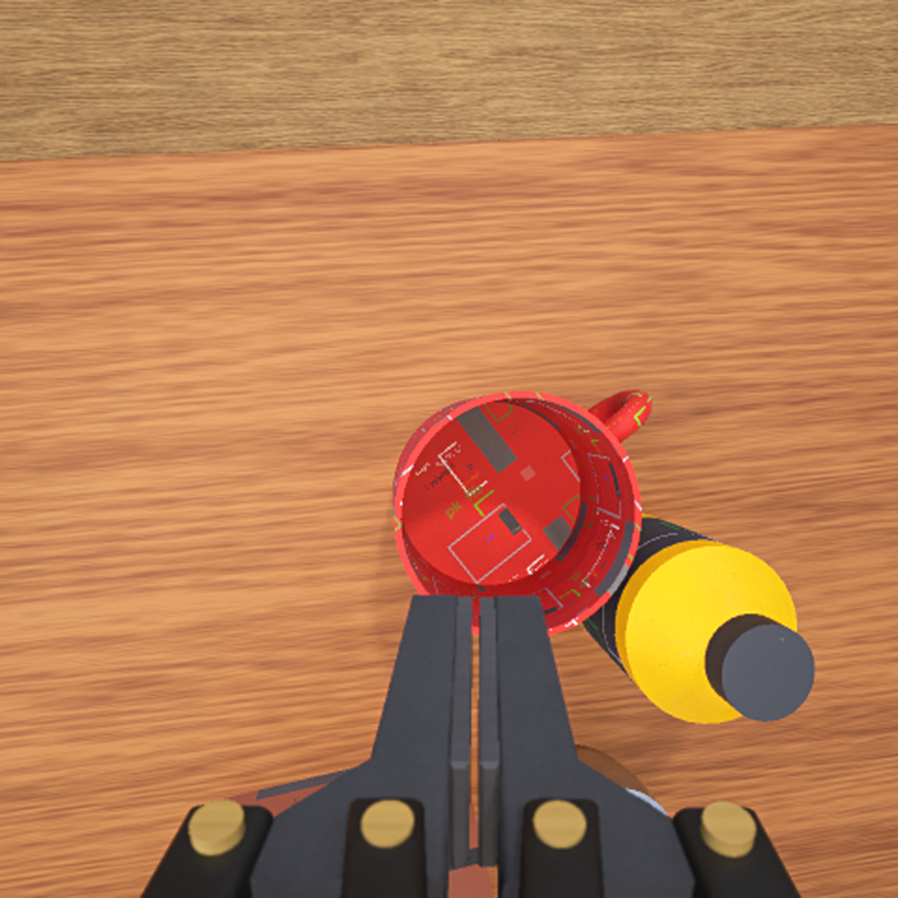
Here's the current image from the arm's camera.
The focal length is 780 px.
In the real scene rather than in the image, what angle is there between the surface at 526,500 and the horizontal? 0 degrees
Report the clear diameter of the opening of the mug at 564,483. 0.084 metres
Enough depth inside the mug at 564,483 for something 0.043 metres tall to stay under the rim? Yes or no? Yes
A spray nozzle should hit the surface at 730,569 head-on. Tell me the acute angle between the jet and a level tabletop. 36 degrees
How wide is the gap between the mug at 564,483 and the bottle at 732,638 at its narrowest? 0.004 metres
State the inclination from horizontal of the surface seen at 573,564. 90 degrees
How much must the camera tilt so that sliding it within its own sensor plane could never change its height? 5 degrees
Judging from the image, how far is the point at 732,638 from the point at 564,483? 0.132 metres
